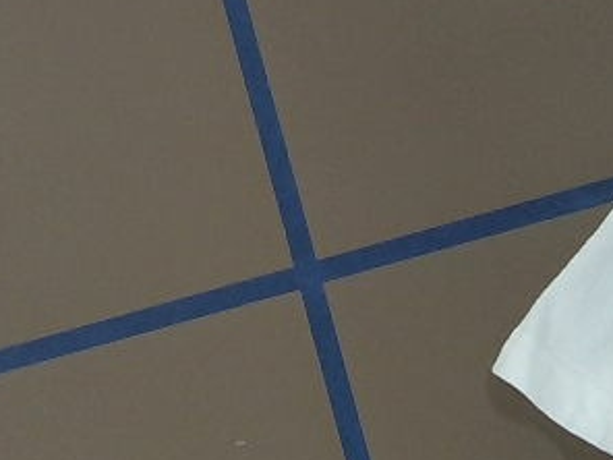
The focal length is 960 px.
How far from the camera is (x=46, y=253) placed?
1.369 feet

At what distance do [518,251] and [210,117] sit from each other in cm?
14.3

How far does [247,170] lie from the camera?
41.3 centimetres

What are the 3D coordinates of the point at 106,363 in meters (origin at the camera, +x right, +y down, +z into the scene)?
(-0.084, 0.057, 0.410)

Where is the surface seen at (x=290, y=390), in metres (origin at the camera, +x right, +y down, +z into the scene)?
(-0.006, 0.067, 0.402)

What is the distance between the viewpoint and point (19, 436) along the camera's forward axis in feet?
1.35

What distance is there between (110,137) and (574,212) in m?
0.20

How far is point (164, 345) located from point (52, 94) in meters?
0.12

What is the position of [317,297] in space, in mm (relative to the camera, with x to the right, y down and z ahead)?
(5, 28, 405)

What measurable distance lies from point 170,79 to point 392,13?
0.327 feet

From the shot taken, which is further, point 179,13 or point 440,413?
point 179,13

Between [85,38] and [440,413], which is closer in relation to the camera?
[440,413]

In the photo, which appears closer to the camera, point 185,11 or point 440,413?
point 440,413

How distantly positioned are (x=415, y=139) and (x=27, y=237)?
0.17 meters

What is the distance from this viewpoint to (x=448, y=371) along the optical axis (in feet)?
1.30

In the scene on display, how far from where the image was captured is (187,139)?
417 millimetres

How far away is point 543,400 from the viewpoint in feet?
1.27

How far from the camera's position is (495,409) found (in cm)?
39.5

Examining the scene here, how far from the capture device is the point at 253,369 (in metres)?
0.41

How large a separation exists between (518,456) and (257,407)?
4.32 inches

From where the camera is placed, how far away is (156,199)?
415 millimetres
